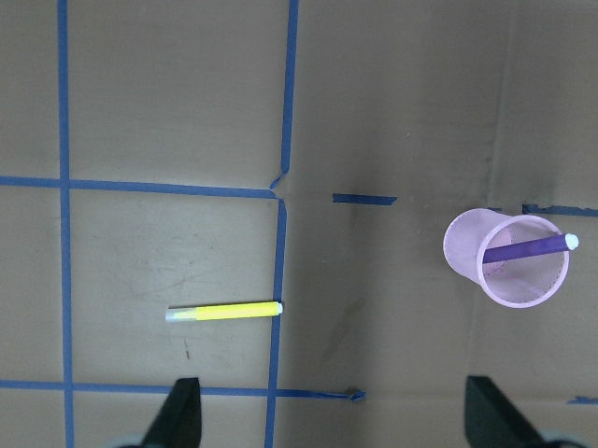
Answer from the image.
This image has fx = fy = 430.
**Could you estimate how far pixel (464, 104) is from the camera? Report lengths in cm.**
~48.2 centimeters

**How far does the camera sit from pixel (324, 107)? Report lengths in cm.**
~47.4 centimeters

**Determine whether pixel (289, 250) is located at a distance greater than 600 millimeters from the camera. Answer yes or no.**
no

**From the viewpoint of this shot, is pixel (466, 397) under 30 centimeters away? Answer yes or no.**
yes

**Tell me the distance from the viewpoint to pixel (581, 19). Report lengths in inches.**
~18.7 inches

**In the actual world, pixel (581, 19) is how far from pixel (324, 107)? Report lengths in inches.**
~11.9 inches

